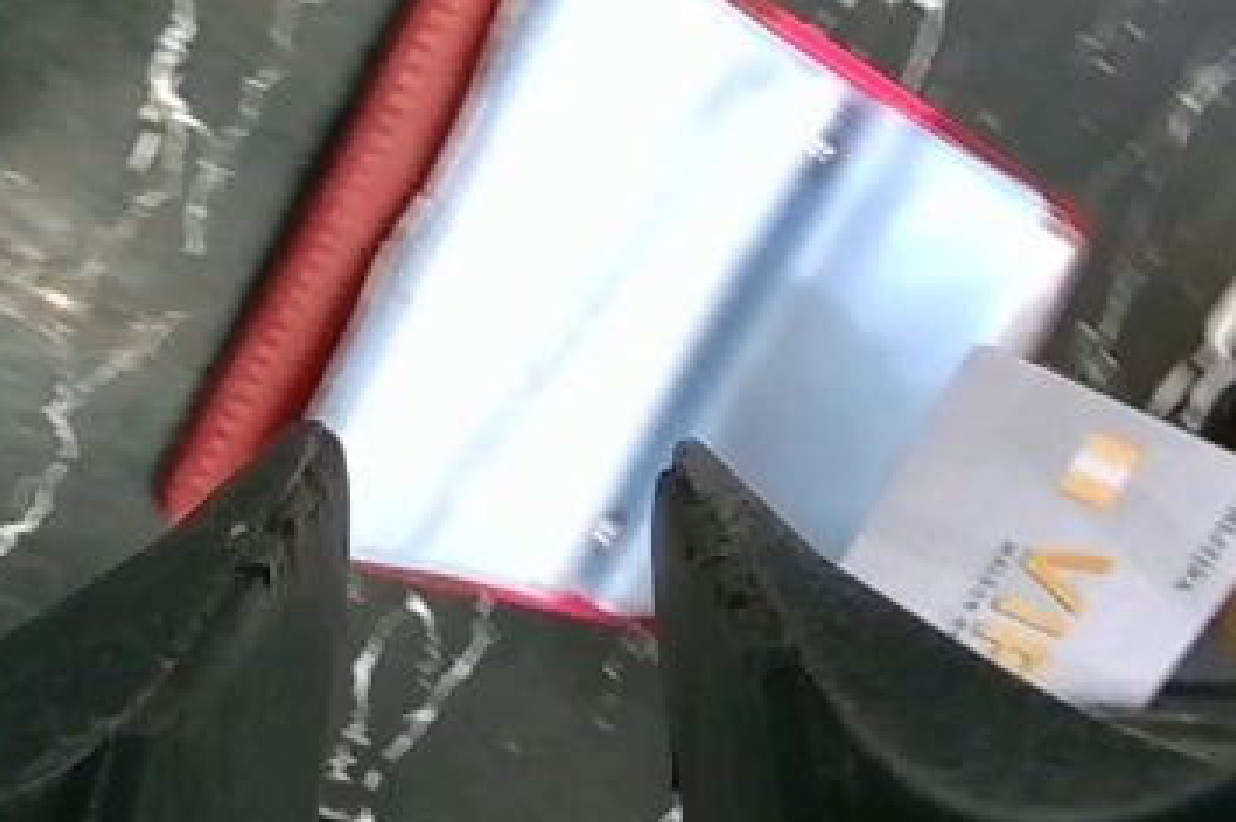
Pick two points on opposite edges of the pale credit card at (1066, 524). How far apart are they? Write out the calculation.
True span ≈ 5.4 cm
Opposite edges: (922, 436), (1214, 616)
Span in the image = √((1214 - 922)² + (616 - 436)²) = 343 px
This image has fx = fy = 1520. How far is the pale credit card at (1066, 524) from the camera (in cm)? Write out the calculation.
Depth = focal length · true span / span in the image = 1520 · 5.4 / 343 = 23.9 cm
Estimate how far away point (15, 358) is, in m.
0.19
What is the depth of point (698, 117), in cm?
22.1
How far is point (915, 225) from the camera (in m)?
0.26
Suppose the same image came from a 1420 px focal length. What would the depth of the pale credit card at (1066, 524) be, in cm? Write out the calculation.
Depth = focal length · true span / span in the image = 1420 · 5.4 / 343 = 22.4 cm
